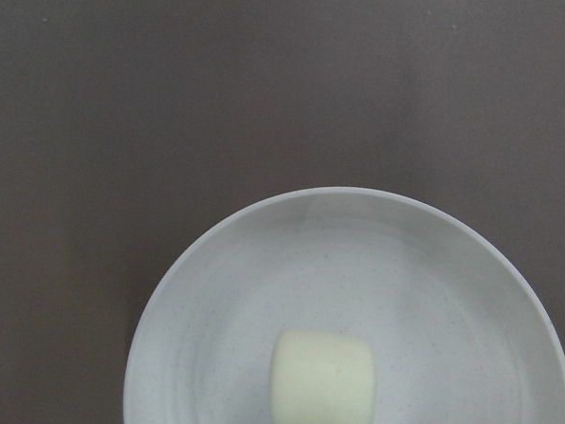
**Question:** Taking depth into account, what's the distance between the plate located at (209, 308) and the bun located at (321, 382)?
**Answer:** 3.1 inches.

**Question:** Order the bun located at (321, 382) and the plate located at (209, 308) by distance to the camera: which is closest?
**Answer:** The bun.

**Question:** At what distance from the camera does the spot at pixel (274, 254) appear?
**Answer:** 8.3 inches.

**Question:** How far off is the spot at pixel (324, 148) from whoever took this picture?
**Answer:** 8.7 inches.

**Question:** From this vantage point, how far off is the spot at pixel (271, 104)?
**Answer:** 8.8 inches.

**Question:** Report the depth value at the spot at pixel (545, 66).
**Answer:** 8.4 inches.

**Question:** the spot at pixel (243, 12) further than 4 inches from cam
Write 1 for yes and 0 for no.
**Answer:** 1

